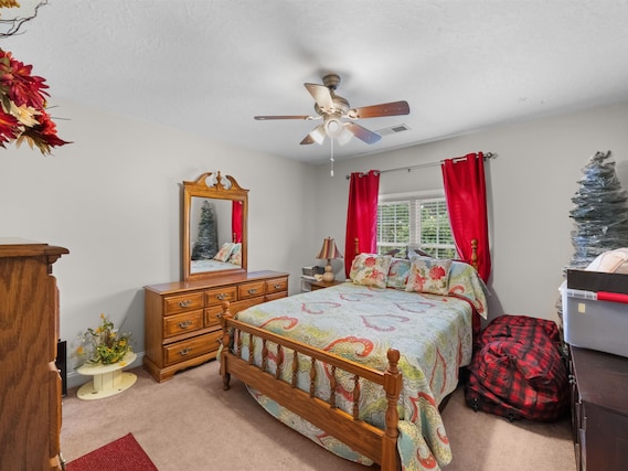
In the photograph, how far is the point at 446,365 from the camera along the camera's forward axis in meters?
2.01

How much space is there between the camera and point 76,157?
8.81 feet

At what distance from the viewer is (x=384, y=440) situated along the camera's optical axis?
144 cm

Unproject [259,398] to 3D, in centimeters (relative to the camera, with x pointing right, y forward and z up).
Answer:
(-41, 225, -126)

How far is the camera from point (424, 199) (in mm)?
3670

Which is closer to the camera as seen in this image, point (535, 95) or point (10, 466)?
point (10, 466)

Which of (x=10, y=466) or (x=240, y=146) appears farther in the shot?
(x=240, y=146)

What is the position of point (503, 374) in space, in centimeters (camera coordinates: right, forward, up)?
(143, 209, -104)

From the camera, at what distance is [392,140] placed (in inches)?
139

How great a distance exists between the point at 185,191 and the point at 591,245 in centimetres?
383

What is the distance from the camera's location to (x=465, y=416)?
2119 millimetres

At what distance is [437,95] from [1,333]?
279 centimetres

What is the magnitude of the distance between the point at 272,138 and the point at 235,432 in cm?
296

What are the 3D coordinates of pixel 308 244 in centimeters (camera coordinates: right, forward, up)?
(-7, 486, -15)

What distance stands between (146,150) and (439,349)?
10.8 feet

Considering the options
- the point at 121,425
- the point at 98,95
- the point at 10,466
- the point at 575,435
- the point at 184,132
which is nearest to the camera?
the point at 10,466

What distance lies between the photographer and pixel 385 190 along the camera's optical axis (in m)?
4.00

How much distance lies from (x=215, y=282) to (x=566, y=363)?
3.23 meters

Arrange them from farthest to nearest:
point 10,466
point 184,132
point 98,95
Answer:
point 184,132 → point 98,95 → point 10,466

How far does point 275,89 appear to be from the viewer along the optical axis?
233 cm

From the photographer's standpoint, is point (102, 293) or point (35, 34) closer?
point (35, 34)

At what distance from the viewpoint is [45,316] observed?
2.21ft

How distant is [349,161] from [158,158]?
2.55 m
